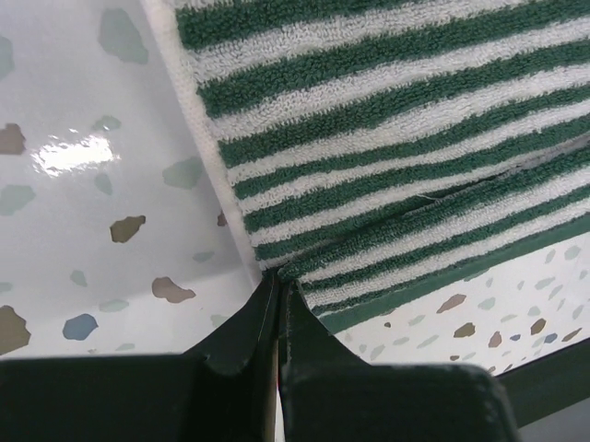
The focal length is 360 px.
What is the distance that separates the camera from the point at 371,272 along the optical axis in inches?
6.63

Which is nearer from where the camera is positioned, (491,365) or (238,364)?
(238,364)

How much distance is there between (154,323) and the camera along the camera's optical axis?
163 mm

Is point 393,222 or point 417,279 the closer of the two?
point 393,222

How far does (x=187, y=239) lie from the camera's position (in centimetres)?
14.6

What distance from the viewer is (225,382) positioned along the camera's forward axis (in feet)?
0.137

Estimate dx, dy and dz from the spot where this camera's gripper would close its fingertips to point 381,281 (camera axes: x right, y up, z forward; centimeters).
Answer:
(4.7, -0.3, 2.6)

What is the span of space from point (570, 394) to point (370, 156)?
0.395m

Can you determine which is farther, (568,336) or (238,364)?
(568,336)

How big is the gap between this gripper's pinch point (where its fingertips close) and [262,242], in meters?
0.018

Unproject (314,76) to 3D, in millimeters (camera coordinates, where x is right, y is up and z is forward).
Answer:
(5, 49, 120)

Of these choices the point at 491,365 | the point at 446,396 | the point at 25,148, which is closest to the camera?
the point at 446,396

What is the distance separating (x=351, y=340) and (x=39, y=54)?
0.194m

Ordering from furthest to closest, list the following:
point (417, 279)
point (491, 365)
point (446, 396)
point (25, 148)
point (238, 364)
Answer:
point (491, 365) > point (417, 279) > point (25, 148) > point (238, 364) > point (446, 396)

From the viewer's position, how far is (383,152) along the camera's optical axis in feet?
0.467

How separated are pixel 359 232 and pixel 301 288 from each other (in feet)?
0.118

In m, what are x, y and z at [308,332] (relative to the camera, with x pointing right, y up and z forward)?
(0.002, -0.026, 0.087)

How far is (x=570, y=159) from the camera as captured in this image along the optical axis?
0.564 feet

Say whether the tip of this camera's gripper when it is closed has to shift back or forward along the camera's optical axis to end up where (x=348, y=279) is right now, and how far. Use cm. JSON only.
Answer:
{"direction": "forward", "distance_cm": 1.8}

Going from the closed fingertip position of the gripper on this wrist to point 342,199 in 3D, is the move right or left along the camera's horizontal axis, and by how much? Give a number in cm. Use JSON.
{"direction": "right", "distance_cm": 2.5}

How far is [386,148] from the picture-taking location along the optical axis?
142 millimetres

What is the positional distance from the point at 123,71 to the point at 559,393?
459mm

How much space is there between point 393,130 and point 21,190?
0.432 ft

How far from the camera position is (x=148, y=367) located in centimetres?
3.3

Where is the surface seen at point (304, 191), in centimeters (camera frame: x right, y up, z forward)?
(0.1, 1.3, 14.2)

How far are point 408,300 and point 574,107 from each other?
0.119 meters

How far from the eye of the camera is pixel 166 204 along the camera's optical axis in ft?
0.444
